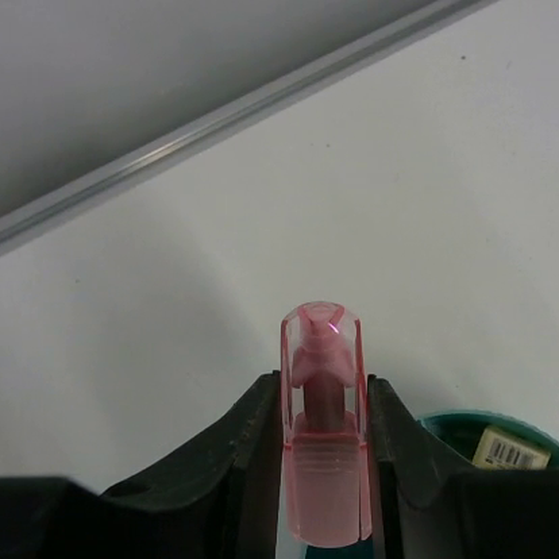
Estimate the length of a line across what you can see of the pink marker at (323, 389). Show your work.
Physical size ≈ 6.9 cm
Opposite edges: (320, 302), (329, 546)
Size in pixels = √((329 − 320)² + (546 − 302)²) = 244 px
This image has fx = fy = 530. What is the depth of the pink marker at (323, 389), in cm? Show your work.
Depth = focal length × physical size / size in pixels = 530 × 6.9 / 244 = 15.0 cm
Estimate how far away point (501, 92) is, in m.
0.405
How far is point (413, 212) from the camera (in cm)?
37.4
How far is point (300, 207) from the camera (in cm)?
36.7
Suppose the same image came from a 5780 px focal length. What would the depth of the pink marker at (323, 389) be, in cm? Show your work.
Depth = focal length × physical size / size in pixels = 5780 × 6.9 / 244 = 163.5 cm
